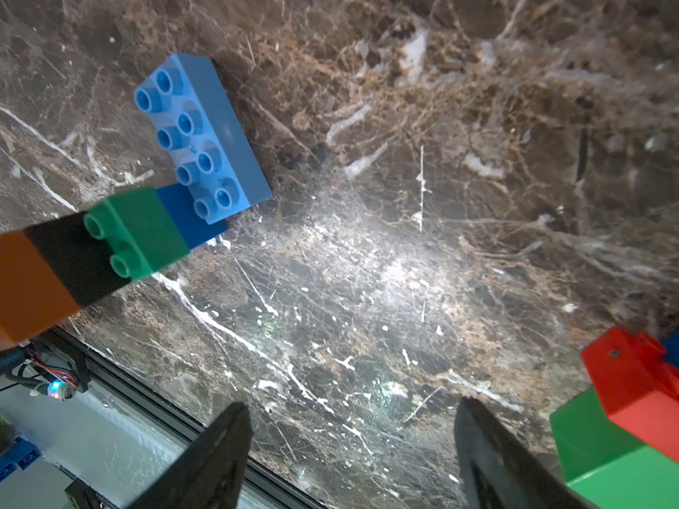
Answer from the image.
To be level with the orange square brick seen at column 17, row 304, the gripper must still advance 1.2 cm.
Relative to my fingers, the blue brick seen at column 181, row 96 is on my left.
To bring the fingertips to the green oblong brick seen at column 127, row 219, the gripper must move 9.1 cm left, 4.8 cm up and 4.3 cm forward.
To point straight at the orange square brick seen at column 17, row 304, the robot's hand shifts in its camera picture up.
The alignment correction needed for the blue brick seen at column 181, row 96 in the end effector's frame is 7.7 cm left and 9.0 cm up.
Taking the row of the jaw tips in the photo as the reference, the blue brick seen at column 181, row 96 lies above it.
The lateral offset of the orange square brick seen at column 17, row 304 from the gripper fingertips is 11.1 cm left.
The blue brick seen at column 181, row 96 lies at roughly 12.5 cm from the camera.
